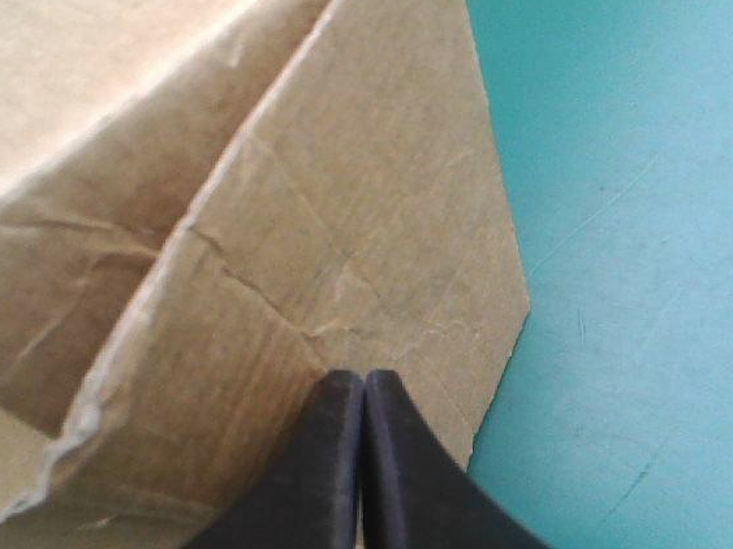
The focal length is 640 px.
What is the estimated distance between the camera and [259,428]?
0.106 m

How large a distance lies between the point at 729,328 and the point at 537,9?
16.3cm

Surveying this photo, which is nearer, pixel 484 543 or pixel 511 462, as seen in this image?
pixel 484 543

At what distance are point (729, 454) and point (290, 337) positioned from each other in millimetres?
177

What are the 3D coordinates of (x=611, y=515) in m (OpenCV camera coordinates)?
(0.081, 0.080, 0.221)

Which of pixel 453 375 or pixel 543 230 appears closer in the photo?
pixel 453 375

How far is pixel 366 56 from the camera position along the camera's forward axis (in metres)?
0.101

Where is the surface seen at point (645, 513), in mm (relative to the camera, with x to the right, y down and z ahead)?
(91, 78, 218)

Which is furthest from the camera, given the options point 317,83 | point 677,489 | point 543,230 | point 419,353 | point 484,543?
point 543,230

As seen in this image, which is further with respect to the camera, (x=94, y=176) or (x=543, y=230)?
(x=543, y=230)

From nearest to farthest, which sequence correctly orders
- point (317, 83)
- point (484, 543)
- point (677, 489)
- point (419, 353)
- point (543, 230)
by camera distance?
point (484, 543) → point (317, 83) → point (419, 353) → point (677, 489) → point (543, 230)

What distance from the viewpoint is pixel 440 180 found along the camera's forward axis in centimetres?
13.9

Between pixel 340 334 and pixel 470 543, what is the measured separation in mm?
57

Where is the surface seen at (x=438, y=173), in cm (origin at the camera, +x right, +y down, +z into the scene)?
(1.5, -2.2, 13.8)

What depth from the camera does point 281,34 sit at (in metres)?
0.089

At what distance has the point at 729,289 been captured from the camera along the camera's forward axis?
23.1 centimetres

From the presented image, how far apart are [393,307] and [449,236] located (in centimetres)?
2.6

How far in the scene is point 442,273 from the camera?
157 mm

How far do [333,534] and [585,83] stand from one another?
252 mm

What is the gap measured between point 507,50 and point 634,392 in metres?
0.160

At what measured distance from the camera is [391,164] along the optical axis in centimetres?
11.9

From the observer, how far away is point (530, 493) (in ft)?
0.759

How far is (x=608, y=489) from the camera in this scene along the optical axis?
8.81 inches
